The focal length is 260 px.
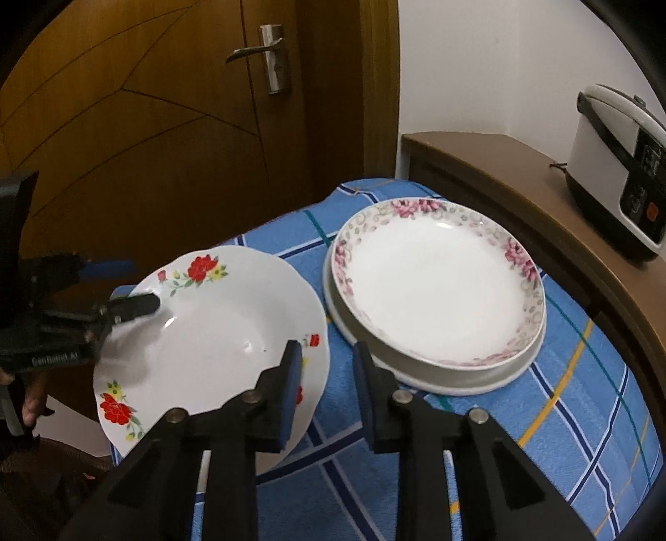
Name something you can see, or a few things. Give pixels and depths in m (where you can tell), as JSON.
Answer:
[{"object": "wooden door", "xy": [146, 125], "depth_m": 0.292}, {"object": "plain white plate", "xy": [458, 379], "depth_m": 0.122}, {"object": "pink-flowered plate", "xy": [437, 283], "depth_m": 0.173}, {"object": "blue checked tablecloth", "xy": [582, 395]}, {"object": "wooden sideboard", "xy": [520, 167], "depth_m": 0.265}, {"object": "white rice cooker", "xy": [616, 167]}]

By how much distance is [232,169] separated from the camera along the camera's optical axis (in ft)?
1.45

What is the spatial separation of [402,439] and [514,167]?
14.79 inches

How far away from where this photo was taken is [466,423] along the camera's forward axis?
61 mm

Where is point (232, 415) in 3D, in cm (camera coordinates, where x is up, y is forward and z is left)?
(-3.8, 6.4, 2.7)

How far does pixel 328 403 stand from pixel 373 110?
0.33 meters

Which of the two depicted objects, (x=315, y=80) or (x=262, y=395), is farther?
(x=315, y=80)

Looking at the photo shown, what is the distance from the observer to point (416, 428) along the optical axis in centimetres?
6.0

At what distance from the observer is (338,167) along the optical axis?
0.39 metres

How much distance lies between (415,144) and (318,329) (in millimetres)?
321

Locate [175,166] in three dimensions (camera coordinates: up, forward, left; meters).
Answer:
(0.215, 0.374, 0.274)

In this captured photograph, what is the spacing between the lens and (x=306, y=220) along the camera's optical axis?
23.3 centimetres

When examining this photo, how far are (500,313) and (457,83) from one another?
39.8 cm

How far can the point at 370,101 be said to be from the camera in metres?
0.26

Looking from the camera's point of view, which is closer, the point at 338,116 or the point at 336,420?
the point at 336,420

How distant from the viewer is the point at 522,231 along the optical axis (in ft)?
0.72

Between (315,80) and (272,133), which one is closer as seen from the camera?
(315,80)

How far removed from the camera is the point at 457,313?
0.510 ft
